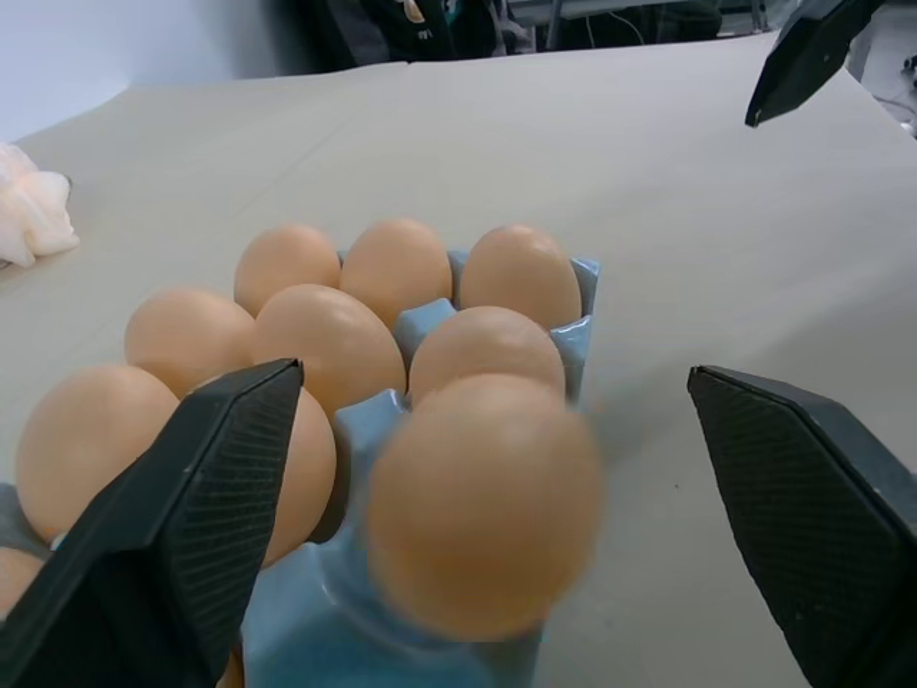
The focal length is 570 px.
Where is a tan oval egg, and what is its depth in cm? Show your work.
Location: (517, 268)
Endpoints: (467, 260), (578, 288)
Size in the image = sqrt((578 - 467)^2 + (288 - 260)^2) = 114 px
Actual size: about 3.8 cm
Depth = focal length * actual size / size in the image = 570 * 3.8 / 114 = 19.0 cm
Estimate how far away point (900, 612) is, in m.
0.057
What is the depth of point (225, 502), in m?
0.069
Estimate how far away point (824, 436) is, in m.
0.068
